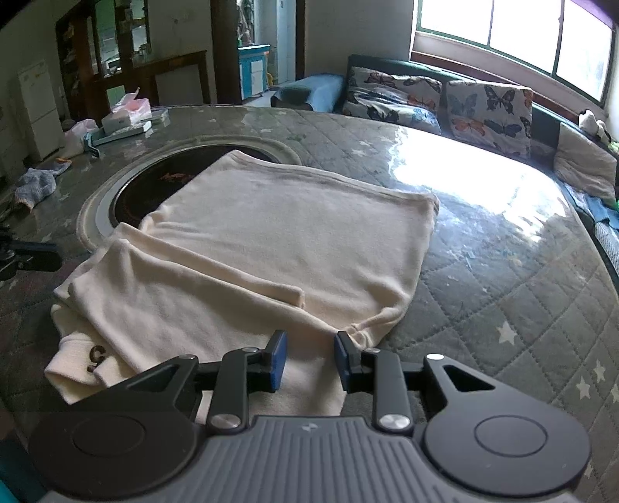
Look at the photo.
Q1. Locate the quilted table and estimate the distance from the camera (meters).
A1. (503, 279), 0.230m

Q2. Let me know the depth of pixel (161, 184).
A2. 0.346m

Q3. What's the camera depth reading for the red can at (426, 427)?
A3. I don't see a red can.

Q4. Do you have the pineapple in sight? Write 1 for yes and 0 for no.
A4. 0

